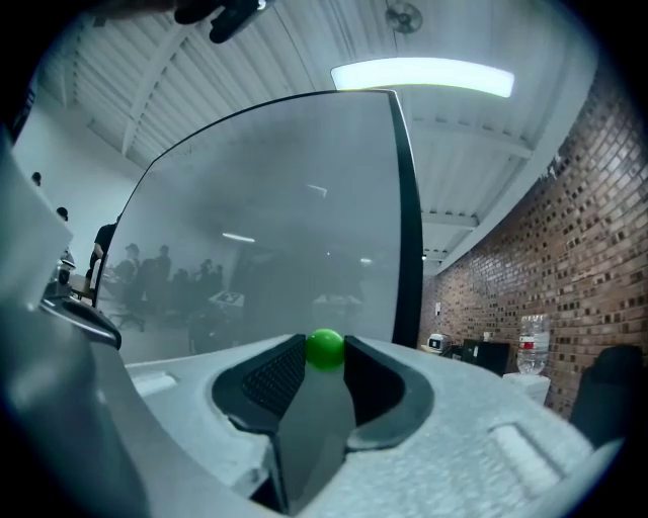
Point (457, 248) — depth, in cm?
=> 263.0cm
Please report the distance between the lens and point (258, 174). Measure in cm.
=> 19.5cm
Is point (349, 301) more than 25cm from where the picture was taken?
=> nope
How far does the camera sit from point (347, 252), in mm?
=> 137mm
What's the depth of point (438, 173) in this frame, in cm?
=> 150.1cm
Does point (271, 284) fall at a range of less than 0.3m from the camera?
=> yep
